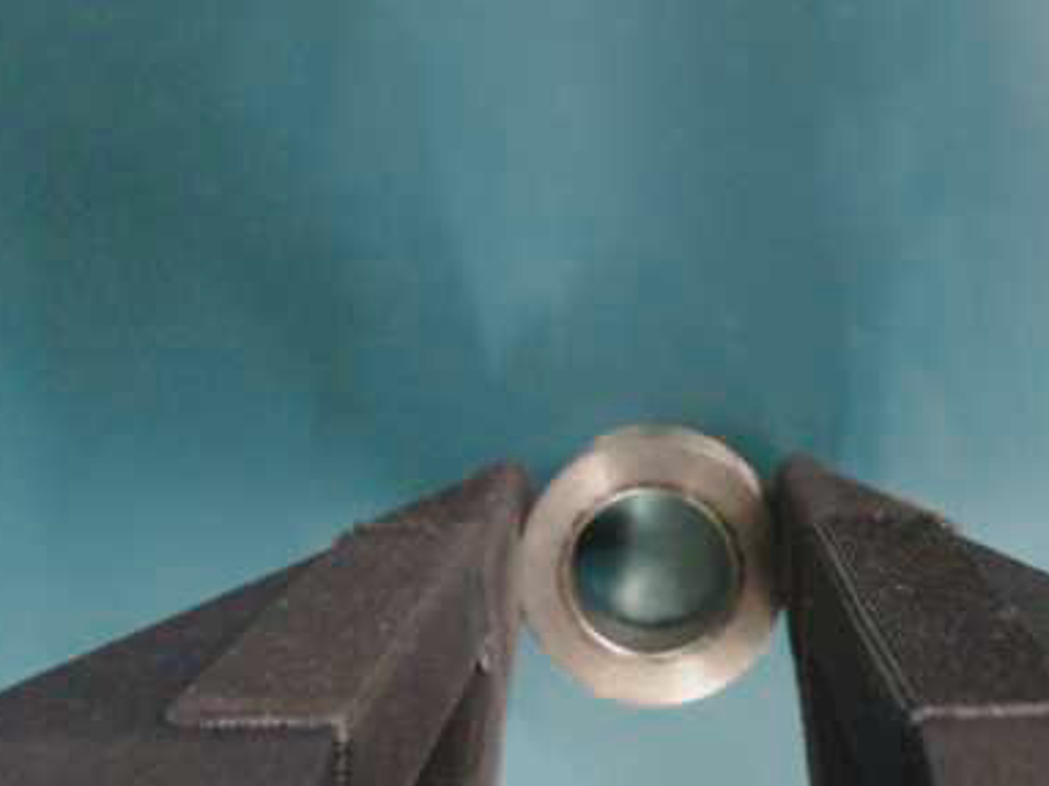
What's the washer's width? roughly 2.2 centimeters
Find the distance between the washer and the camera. roughly 16.3 centimeters
